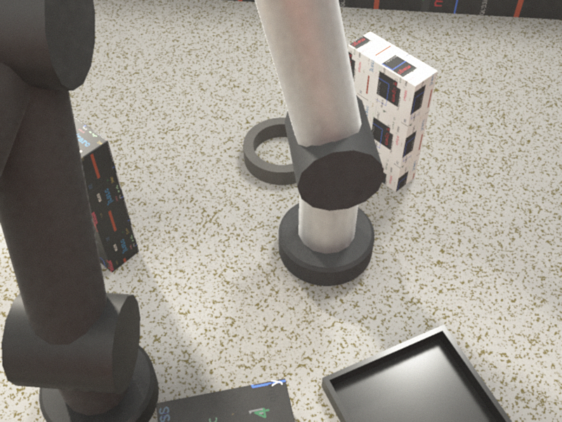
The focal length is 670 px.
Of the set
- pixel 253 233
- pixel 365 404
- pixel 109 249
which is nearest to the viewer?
pixel 365 404

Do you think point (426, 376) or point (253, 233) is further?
point (253, 233)

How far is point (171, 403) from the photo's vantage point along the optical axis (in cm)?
62.5

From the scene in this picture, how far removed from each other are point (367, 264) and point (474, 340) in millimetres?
143

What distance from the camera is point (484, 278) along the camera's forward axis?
774mm

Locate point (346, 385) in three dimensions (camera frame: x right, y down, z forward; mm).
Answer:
(67, 178, 687)

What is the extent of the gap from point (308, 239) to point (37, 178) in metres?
0.356

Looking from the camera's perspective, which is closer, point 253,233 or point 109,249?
point 109,249

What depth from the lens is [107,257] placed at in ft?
2.489

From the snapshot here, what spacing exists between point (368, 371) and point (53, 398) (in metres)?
0.313

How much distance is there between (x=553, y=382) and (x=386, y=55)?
392 mm

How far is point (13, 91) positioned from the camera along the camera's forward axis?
1.331 feet

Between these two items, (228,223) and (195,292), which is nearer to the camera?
(195,292)

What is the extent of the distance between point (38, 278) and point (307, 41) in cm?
27.5

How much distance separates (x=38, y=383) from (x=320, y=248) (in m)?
0.325

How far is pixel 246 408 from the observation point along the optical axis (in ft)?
2.038

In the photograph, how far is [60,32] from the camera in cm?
40.3

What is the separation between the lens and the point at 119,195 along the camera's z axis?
2.360ft

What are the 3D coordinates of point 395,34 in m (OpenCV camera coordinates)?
(0.182, -0.280, 1.074)

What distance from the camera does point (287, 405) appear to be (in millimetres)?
623

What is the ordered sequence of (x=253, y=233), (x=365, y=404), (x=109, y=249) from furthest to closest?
(x=253, y=233) → (x=109, y=249) → (x=365, y=404)

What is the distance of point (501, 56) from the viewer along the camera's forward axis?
3.400ft

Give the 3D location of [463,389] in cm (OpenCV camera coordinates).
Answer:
(18.5, 18.1, 68.4)
